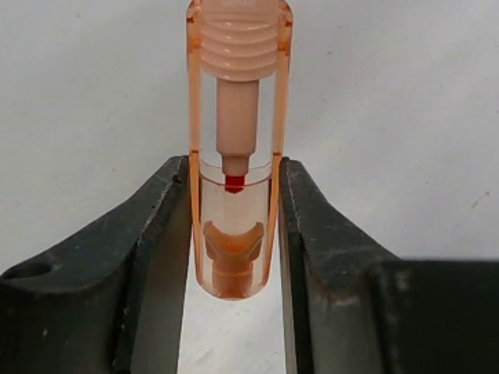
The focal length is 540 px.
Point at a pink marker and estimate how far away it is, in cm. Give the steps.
Position in the image: (240, 22)
Edge pixels: (189, 84), (287, 84)
Apparent span = 287 - 189 = 98 px
Actual span ≈ 2.5 cm
Depth = focal length × actual span / apparent span = 540 × 2.5 / 98 = 13.8 cm
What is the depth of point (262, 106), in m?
0.14
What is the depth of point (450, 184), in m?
0.37
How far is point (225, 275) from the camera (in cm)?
14.6
